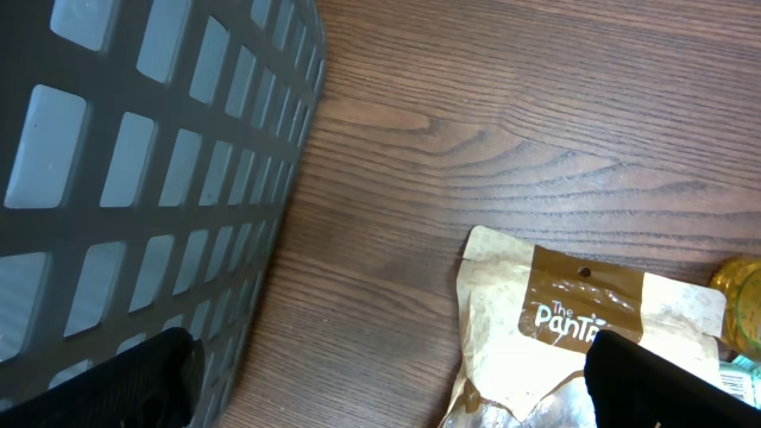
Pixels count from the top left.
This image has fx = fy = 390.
hand move to the grey plastic basket seen at (162, 89) (cm; positive means left and up and forward) = [+7.0, +5.4, +5.9]
the packet seen at (540, 297) L-R distance from jaws (cm; use signs: + is left) = -10.0
the bottle seen at (735, 279) lateral offset (cm; positive means left) = -21.3
